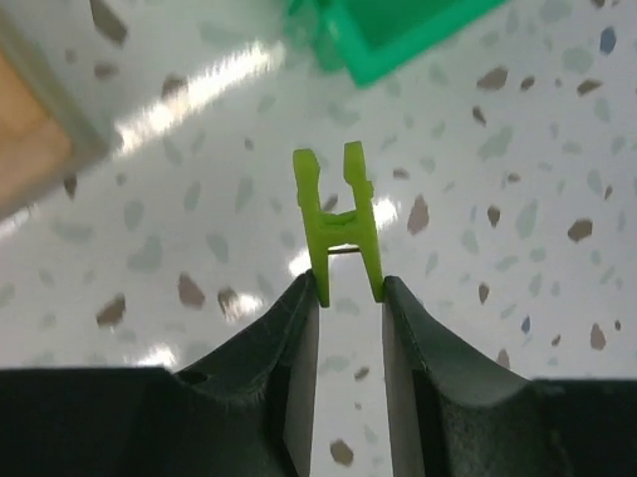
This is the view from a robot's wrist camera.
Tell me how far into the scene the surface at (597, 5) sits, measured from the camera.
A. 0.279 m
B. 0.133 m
A.
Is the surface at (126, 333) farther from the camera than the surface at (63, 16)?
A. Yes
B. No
A.
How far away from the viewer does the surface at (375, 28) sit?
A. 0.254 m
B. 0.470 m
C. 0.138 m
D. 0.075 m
A.
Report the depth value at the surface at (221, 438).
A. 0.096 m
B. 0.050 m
B.
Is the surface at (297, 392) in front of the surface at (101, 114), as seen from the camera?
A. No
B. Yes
B.
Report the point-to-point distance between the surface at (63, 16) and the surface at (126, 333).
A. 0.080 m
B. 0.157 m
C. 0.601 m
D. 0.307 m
B.
